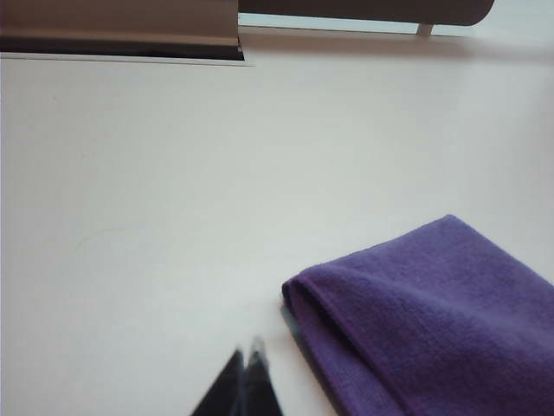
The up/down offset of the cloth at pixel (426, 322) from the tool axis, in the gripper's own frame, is 6 centimetres down.
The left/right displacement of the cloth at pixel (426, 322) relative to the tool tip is 8 centimetres to the right.
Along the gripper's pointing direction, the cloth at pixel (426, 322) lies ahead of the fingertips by 8 centimetres.
